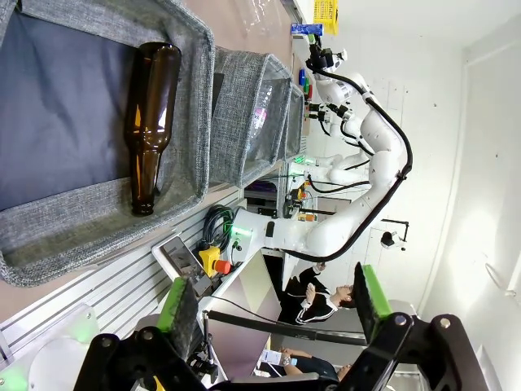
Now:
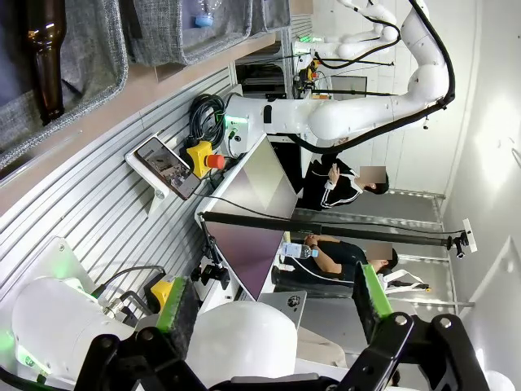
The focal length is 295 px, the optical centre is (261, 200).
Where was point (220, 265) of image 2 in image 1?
[211, 361]
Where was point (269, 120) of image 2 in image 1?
[270, 235]
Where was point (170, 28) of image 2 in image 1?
[236, 157]
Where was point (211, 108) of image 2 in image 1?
[222, 218]
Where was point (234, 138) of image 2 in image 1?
[236, 247]
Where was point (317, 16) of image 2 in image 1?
[311, 137]
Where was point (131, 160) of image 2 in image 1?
[156, 253]
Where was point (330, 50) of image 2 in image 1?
[322, 174]
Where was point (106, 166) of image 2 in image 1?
[136, 254]
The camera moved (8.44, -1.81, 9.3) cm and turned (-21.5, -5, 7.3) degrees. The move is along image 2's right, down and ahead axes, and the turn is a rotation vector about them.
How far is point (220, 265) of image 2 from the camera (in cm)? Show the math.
In image 1: (211, 361)
Lens distortion: too large to triangulate
Estimated depth ≈ 81.8 cm
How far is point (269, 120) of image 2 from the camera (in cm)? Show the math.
In image 1: (270, 235)
Lens distortion: small
With the camera's turn undone = (270, 235) rotated by (21.5, 5, -7.3) degrees = (294, 119)
Shift in x = 294 - 269 = 25 px
Pixels from centre = 294 - 261 = 33 px
Depth = (focal length × move right - pixels from centre × move ahead) / shift = (295 × 8.44 - 33 × 9.3) / 25 = (2489.8 - 306.9) / 25 = 2182.9 / 25 = 87.3 cm
